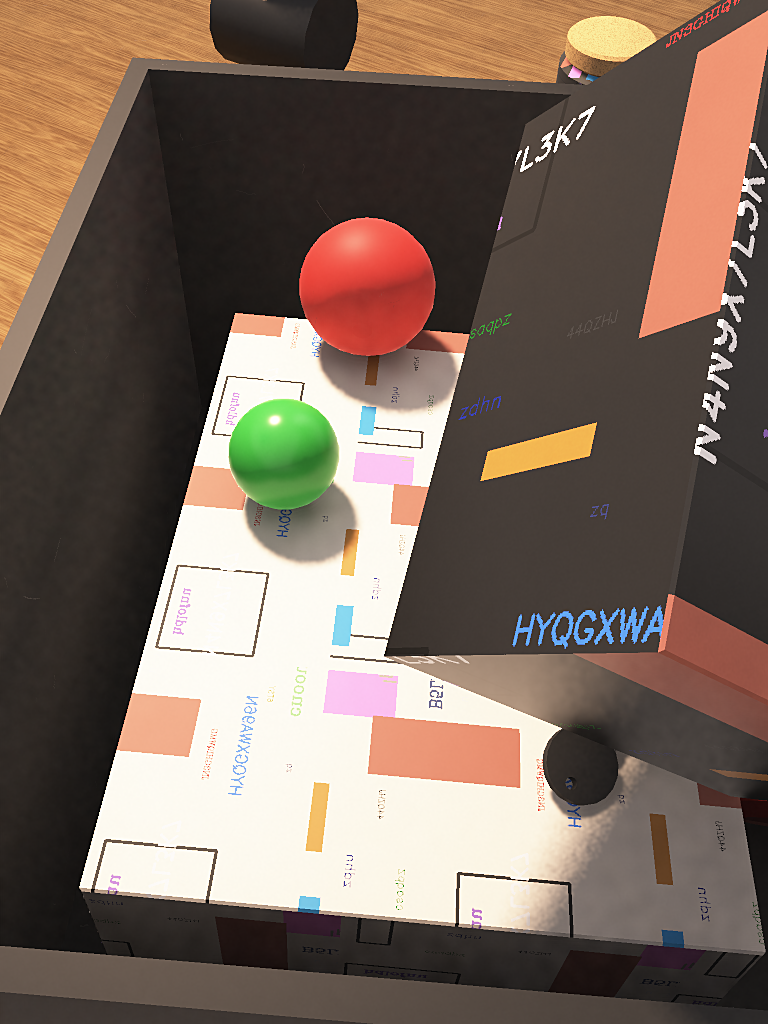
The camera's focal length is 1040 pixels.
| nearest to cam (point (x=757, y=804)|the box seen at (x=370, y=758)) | the box seen at (x=370, y=758) |
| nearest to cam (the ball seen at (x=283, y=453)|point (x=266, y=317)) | the ball seen at (x=283, y=453) |
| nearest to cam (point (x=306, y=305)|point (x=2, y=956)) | point (x=2, y=956) |
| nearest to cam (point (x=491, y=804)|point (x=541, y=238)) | point (x=541, y=238) |
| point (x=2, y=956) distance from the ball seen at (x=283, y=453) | 0.198 m |
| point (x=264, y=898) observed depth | 0.309 m |
